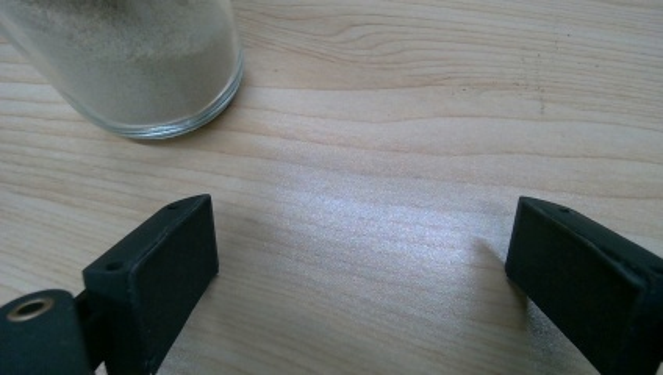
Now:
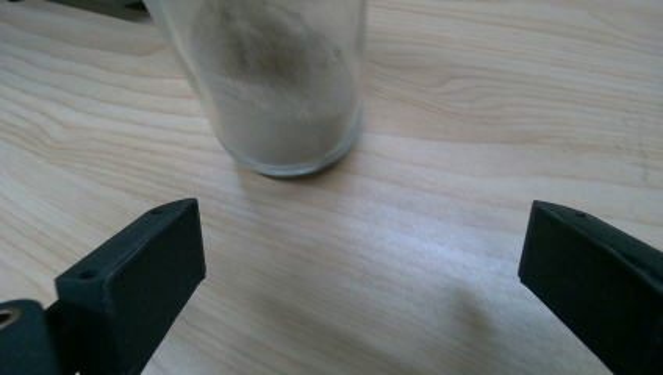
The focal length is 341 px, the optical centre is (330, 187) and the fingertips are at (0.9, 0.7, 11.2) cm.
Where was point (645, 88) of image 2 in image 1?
[540, 26]
